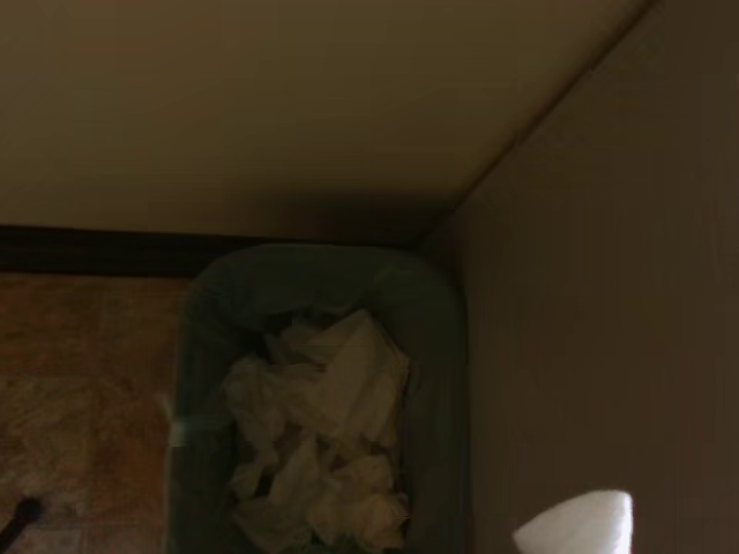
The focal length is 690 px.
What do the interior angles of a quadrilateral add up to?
360 degrees
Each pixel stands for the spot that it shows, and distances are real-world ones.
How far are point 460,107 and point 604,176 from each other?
Around 0.120 meters
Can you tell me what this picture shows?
A dim view looking down into a corner, where a bin with a liner holds crumpled white paper on a brown patterned floor.
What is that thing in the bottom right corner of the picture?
It is a bright white object with a rounded, pointed shape, possibly the tip of a gripper finger.
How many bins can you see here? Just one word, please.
One
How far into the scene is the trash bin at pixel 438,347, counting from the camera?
Around 0.672 meters
